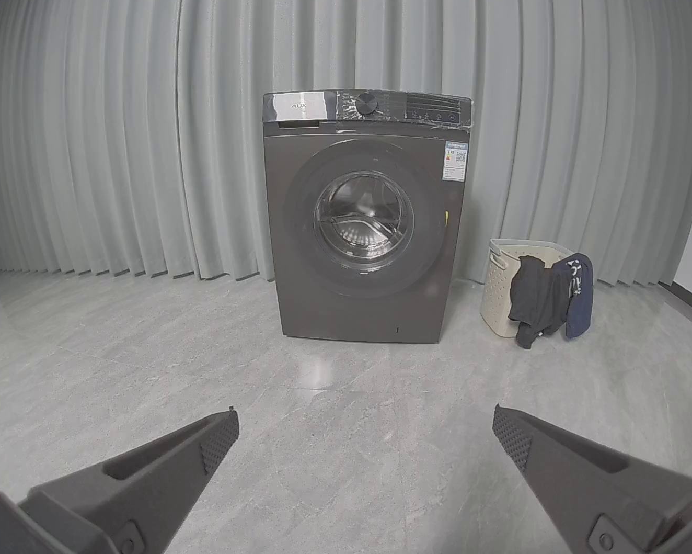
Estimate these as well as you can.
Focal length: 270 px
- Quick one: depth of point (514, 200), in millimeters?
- Estimated at 1250 mm.
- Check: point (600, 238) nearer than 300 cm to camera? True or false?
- True
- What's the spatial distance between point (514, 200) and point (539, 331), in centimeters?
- Looks like 72.0 cm.
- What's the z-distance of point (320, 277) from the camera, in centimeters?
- The camera is 88.1 cm from point (320, 277).
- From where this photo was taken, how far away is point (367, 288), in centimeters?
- That's 86.8 cm.
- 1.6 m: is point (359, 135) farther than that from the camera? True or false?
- False
